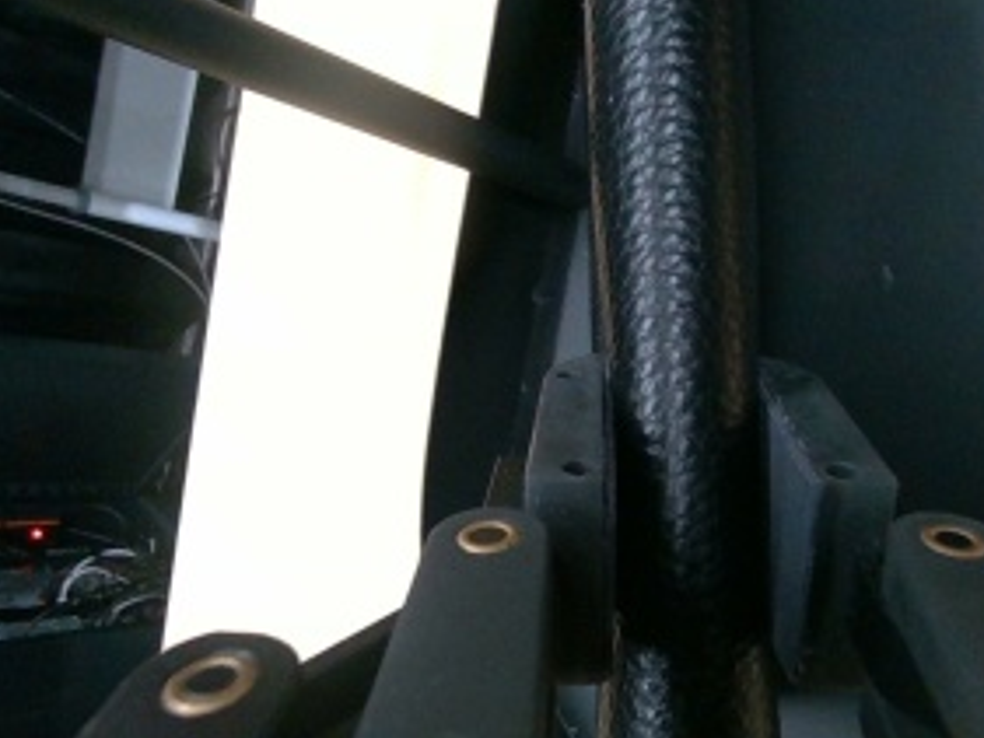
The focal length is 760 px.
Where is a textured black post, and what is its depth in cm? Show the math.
Position in the image: (667, 274)
Endpoints: (610, 379), (753, 376)
Apparent size = √((753 - 610)² + (379 - 376)²) = 143 px
Actual size ≈ 1.8 cm
Depth = focal length × actual size / apparent size = 760 × 1.8 / 143 = 9.6 cm
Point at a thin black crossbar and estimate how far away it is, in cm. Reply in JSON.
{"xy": [295, 92], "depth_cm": 13.6}
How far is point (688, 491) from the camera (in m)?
0.092
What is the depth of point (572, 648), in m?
0.080
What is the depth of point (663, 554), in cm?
9.1
